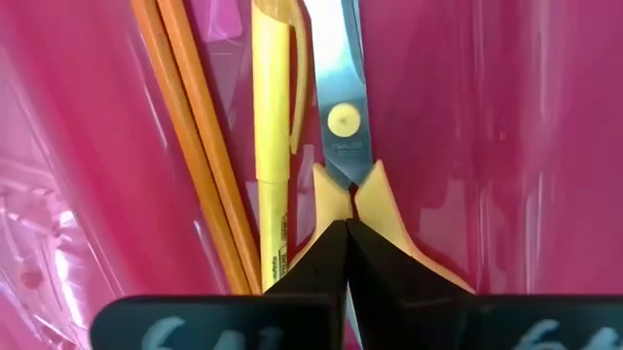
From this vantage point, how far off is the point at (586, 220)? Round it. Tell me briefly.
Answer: From the viewpoint of this photo, the point at (586, 220) is 10 cm away.
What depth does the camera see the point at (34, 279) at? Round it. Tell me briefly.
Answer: Along the camera's viewing axis, the point at (34, 279) is 15 cm out.
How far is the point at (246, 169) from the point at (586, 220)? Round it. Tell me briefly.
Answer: Between the point at (246, 169) and the point at (586, 220), the distance is 12 cm.
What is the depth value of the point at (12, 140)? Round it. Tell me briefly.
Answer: Looking through the camera, the point at (12, 140) is about 12 cm away.
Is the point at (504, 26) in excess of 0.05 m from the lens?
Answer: yes
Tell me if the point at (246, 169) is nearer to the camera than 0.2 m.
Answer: yes
